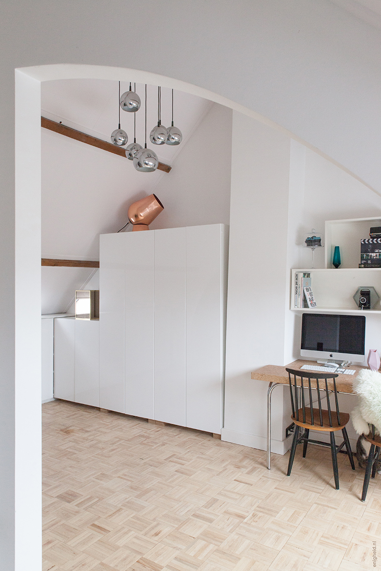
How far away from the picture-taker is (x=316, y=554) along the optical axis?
7.41ft

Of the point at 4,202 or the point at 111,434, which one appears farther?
the point at 111,434

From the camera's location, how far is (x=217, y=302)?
3.85 m

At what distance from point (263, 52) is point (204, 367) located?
3.02 meters

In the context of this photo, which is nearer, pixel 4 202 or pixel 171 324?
pixel 4 202

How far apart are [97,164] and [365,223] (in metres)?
2.64

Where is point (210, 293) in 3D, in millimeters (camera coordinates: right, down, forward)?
(190, 73, 3885)

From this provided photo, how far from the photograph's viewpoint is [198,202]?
15.5 ft

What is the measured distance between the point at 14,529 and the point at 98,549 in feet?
3.79

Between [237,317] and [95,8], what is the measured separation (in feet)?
9.19

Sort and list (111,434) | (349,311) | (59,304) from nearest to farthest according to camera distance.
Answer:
1. (349,311)
2. (111,434)
3. (59,304)

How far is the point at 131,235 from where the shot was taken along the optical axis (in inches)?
175

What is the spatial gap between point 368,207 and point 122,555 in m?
3.11

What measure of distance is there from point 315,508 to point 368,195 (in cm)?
247

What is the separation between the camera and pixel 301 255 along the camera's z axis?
3.78 metres

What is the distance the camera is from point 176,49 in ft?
4.19

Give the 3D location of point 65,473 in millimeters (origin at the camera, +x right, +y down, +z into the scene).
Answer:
(-967, 1460, 3232)

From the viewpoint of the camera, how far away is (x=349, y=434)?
11.8 ft

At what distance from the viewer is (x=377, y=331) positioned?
3473mm

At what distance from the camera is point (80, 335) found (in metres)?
4.87

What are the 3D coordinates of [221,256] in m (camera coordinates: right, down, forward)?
(0.29, -0.27, 3.83)

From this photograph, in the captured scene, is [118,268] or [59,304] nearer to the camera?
[118,268]

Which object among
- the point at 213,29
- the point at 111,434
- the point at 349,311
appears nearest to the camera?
the point at 213,29
